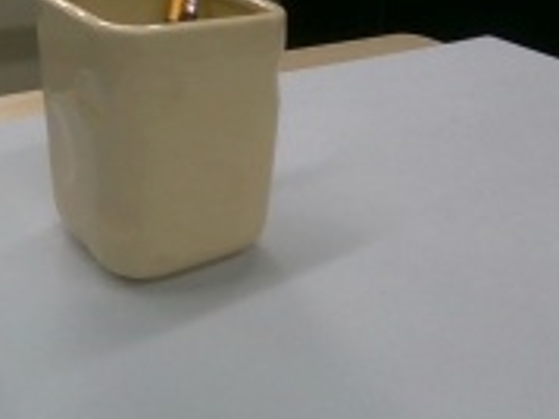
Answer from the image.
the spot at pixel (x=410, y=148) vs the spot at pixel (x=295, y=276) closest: spot at pixel (x=295, y=276)
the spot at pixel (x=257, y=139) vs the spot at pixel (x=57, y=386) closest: spot at pixel (x=57, y=386)
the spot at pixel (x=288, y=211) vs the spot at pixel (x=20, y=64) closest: spot at pixel (x=288, y=211)
